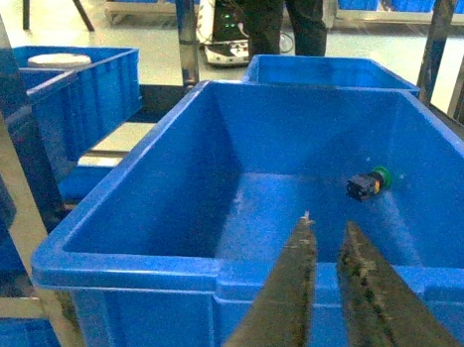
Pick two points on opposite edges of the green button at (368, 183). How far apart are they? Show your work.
Physical size: about 4.1 cm
Edges: (365, 173), (373, 196)
Apparent size = sqrt((373 - 365)^2 + (196 - 173)^2) = 24 px
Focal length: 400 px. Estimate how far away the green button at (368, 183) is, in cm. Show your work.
Distance from the camera = focal length * physical size / apparent size = 400 * 4.1 / 24 = 68.3 cm
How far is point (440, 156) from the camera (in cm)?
48.2
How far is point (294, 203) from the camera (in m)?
0.643
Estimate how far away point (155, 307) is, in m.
0.245
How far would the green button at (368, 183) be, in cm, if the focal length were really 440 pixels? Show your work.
Distance from the camera = focal length * physical size / apparent size = 440 * 4.1 / 24 = 75.2 cm
